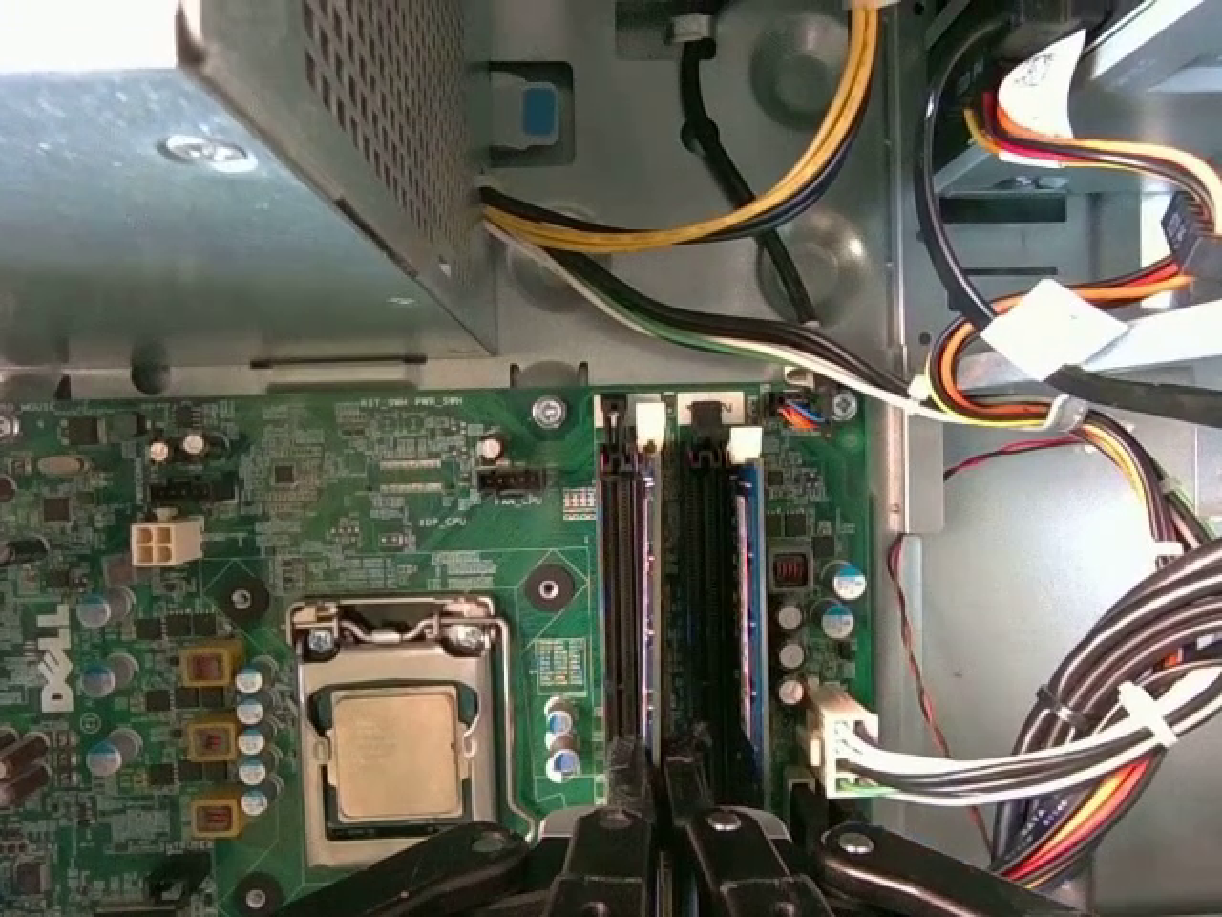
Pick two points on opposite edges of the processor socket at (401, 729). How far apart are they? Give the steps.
Physical size ~ 4.7 cm
Opposite edges: (301, 737), (495, 722)
Size in pixels = sqrt((495 - 301)**2 + (737 - 722)**2) = 195 px
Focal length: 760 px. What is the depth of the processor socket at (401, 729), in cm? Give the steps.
Distance from the camera = focal length * physical size / size in pixels = 760 * 4.7 / 195 = 18.3 cm
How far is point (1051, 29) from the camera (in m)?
0.127
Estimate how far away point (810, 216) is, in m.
0.198
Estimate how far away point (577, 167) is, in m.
0.195
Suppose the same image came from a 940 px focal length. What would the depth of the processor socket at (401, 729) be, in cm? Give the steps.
Distance from the camera = focal length * physical size / size in pixels = 940 * 4.7 / 195 = 22.7 cm
